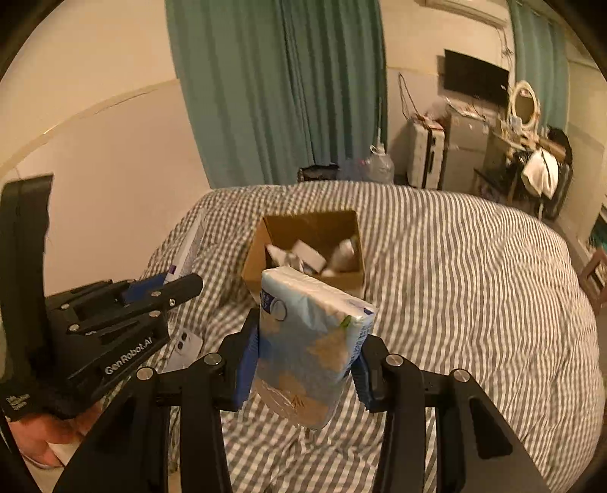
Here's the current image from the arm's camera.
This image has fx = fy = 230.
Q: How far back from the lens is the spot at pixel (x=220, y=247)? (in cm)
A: Maybe 60 cm.
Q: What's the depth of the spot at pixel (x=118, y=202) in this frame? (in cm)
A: Its depth is about 54 cm.
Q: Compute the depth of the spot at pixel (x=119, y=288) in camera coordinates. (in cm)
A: Depth: 12 cm.
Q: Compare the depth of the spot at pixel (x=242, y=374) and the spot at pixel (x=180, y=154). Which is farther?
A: It would be the spot at pixel (x=180, y=154).
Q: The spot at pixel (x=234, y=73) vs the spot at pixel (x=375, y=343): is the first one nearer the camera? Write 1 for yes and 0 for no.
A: 0
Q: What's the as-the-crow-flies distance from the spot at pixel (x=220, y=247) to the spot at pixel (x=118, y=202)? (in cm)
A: Somewhere around 38 cm.
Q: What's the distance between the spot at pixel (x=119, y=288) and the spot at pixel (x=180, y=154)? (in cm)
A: Straight line: 89 cm.
